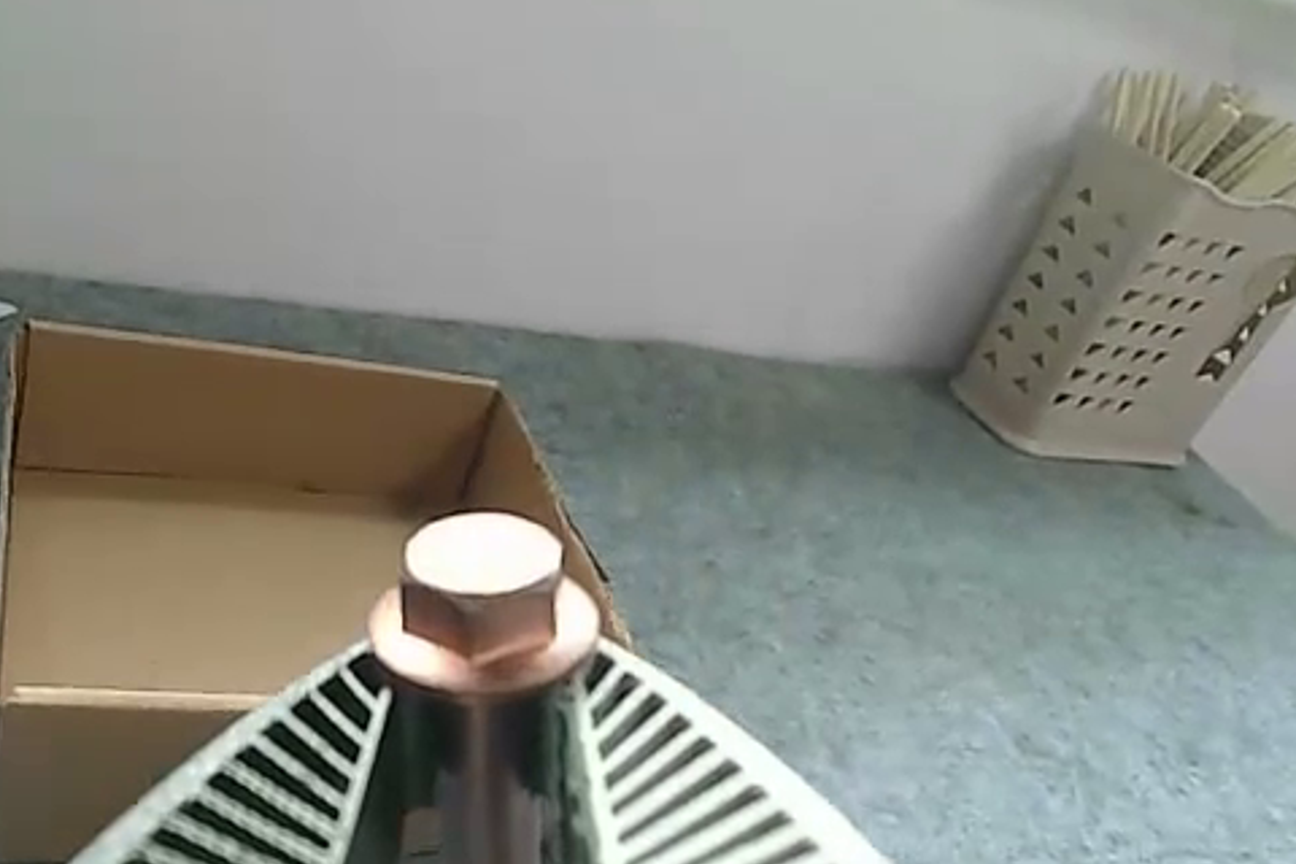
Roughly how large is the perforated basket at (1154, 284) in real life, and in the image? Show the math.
Physical span ~ 15.7 cm
Edges: (1073, 457), (1213, 186)
Span in pixels = sqrt((1213 - 1073)**2 + (457 - 186)**2) = 305 px
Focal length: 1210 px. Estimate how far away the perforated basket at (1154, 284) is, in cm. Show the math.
Depth = focal length * physical span / span in pixels = 1210 * 15.7 / 305 = 62.3 cm
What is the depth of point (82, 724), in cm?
24.4
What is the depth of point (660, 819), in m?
0.096
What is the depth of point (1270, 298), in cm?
64.1
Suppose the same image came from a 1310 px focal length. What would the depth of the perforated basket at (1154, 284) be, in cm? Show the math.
Depth = focal length * physical span / span in pixels = 1310 * 15.7 / 305 = 67.4 cm
